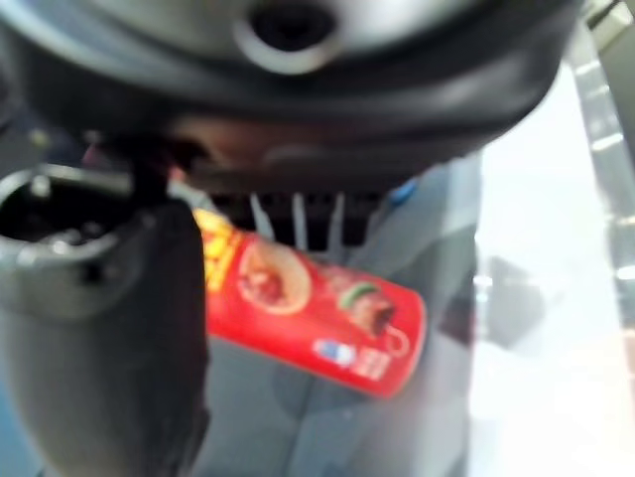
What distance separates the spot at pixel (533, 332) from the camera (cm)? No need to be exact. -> Looks like 10cm.
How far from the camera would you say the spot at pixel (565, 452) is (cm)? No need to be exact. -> I'd say 9cm.
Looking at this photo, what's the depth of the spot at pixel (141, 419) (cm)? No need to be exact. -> I'd say 7cm.
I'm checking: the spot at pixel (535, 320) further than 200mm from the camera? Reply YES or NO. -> NO
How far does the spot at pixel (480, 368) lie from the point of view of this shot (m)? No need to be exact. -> Somewhere near 0.10m.
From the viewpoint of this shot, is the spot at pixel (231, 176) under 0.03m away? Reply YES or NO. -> NO
